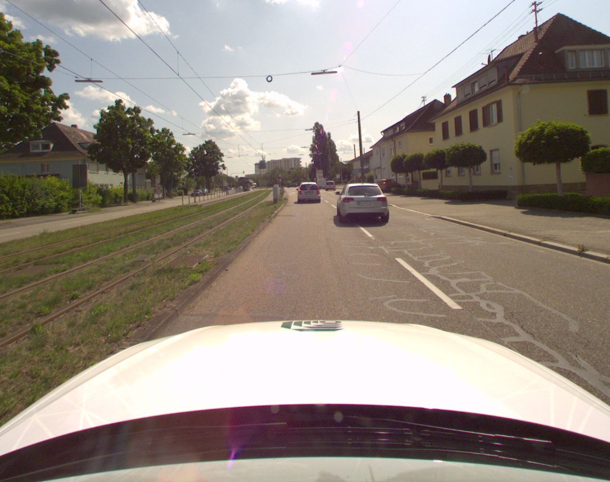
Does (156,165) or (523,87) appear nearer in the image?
(523,87)

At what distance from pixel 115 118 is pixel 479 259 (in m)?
42.1

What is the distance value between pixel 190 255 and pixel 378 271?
168 inches

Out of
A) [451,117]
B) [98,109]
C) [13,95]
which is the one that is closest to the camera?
[13,95]

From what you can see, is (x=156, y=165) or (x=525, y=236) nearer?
(x=525, y=236)

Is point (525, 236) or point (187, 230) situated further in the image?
point (187, 230)

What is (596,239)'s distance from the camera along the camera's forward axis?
8114 millimetres

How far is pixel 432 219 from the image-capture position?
14.1 meters

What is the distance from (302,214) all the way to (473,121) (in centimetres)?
1620

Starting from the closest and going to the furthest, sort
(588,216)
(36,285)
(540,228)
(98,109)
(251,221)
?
(36,285) < (540,228) < (588,216) < (251,221) < (98,109)

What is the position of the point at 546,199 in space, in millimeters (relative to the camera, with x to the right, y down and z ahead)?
(9297, -1594, 14058)

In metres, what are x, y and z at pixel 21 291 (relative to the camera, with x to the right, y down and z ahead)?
(-4.63, 0.78, 6.23)

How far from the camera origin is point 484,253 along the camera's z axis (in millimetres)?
7679

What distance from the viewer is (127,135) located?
4159 cm

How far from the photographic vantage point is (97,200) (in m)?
36.3

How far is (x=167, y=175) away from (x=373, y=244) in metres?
70.4

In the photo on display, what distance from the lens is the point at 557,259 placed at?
275 inches

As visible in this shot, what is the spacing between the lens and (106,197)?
127 ft

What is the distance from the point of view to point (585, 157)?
1586 cm

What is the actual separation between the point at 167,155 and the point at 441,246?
6371cm

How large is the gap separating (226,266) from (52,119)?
25220 millimetres

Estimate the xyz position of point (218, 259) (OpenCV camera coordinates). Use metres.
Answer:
(-1.73, 0.34, 7.46)

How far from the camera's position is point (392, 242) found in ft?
30.6
